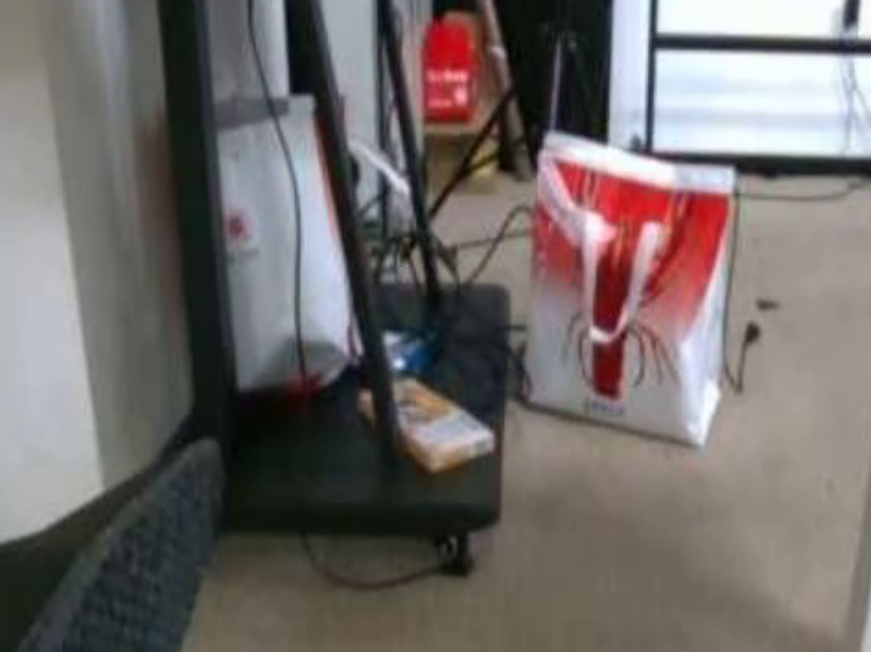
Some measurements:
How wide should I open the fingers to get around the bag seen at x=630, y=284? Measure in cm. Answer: 29 cm
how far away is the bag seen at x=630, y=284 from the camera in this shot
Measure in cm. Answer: 129 cm
